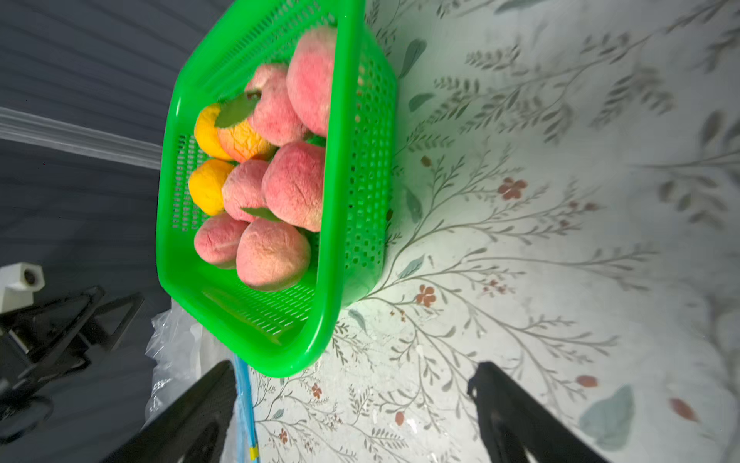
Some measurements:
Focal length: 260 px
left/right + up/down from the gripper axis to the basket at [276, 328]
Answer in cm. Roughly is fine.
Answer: Move the gripper 6 cm left and 6 cm down.
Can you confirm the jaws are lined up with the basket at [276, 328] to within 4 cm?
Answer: No
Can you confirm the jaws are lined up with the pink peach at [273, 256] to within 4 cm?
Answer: No
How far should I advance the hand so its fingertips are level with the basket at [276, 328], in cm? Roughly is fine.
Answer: Around 8 cm forward.
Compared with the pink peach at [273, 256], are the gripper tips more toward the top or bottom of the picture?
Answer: The gripper tips are nearer the bottom of the picture than the pink peach at [273, 256].
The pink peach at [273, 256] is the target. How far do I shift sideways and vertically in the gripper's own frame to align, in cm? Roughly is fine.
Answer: It's 7 cm left and 3 cm down.
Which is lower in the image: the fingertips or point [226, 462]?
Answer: In the image, point [226, 462] appears lower than the fingertips.
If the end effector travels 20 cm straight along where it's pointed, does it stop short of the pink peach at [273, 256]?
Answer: No
